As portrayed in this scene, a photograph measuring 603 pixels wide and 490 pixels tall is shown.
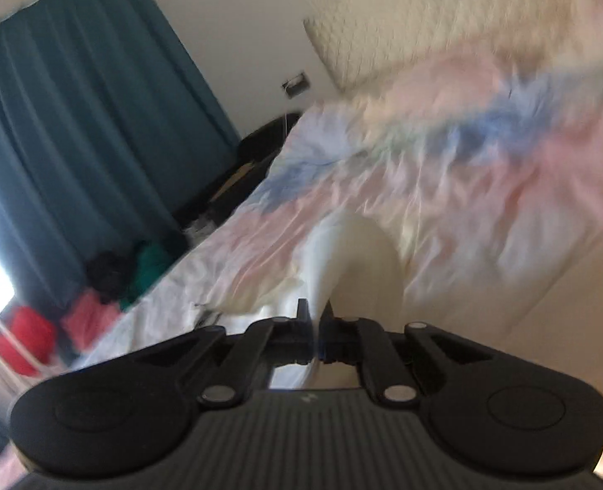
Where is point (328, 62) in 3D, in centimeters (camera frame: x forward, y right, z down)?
(106.3, 10.1, -71.7)

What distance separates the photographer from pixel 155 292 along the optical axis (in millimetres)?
621

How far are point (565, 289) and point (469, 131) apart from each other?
1.192 ft

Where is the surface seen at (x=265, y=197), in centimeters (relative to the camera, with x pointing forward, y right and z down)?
(76.2, -9.1, -11.8)

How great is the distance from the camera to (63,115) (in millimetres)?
1191

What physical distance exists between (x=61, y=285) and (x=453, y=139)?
5.583ft

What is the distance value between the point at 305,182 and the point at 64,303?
134.9 cm

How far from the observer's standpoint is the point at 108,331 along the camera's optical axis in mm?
568

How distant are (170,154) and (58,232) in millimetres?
785

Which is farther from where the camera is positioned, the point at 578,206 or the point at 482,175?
the point at 482,175

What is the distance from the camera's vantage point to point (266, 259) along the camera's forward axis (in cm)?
49.7

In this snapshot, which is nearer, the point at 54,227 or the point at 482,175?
the point at 482,175

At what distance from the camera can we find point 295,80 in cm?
134.1

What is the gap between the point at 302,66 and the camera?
1.263 m

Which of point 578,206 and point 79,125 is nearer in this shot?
point 578,206

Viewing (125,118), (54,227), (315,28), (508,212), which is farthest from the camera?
(125,118)

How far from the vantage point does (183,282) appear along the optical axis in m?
0.595

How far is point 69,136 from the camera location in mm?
1235

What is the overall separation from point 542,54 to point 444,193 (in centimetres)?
57.4

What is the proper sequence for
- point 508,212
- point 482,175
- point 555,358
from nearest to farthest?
1. point 555,358
2. point 508,212
3. point 482,175

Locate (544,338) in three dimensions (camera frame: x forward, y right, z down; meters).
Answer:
(0.154, 0.163, 0.065)

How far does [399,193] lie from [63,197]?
1.614 meters

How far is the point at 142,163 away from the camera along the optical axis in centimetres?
153.5
